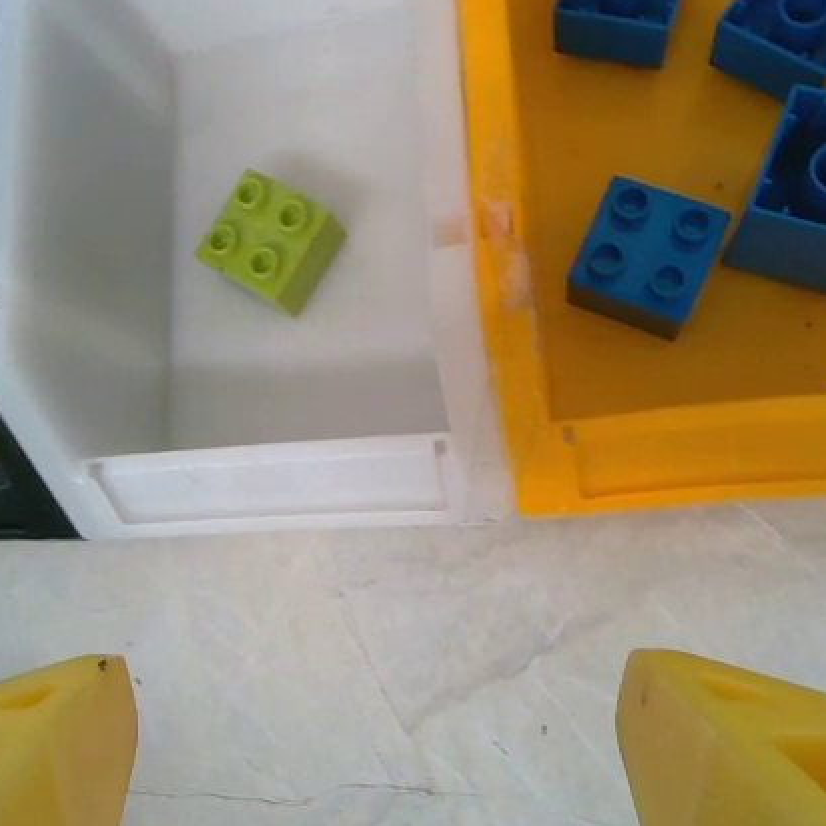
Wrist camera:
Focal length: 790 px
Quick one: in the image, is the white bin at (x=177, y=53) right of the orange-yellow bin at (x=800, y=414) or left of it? left
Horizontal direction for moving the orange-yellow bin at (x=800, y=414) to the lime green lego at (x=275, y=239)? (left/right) left
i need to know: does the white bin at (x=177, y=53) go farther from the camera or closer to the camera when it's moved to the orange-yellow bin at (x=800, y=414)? closer
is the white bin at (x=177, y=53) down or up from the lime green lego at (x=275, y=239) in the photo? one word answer up
